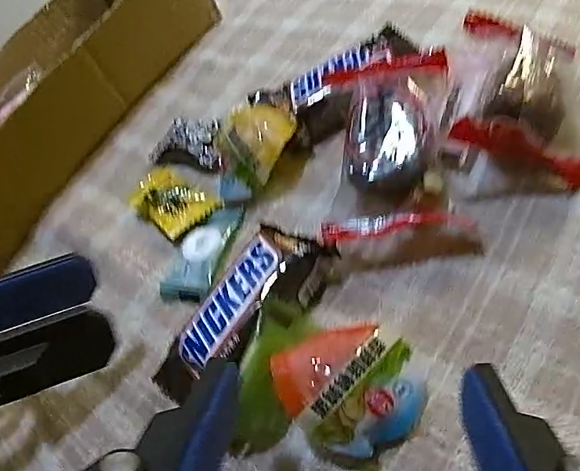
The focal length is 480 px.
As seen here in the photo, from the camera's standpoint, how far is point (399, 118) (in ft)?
0.56

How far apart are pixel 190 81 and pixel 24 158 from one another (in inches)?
4.44

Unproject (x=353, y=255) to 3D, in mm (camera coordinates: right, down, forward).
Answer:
(24, 7, 180)

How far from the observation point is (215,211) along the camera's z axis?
217mm

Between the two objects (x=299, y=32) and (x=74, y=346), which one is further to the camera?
(x=299, y=32)

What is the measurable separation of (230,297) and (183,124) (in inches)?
4.90

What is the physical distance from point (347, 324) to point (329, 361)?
30 millimetres

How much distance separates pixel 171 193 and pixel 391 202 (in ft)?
0.35

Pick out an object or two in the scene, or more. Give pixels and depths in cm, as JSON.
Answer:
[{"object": "orange-and-green packet", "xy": [342, 393], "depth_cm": 13.3}]

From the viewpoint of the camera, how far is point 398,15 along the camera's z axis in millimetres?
252

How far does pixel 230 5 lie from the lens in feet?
1.09

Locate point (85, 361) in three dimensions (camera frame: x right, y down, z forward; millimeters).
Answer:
(-58, 35, 124)

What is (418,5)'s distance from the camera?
9.92 inches

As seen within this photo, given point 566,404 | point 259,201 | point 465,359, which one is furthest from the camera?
point 259,201

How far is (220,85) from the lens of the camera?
0.900 feet

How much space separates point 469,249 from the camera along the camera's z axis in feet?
0.54

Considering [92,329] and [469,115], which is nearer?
[92,329]

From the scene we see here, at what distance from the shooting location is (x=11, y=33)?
41.9 centimetres
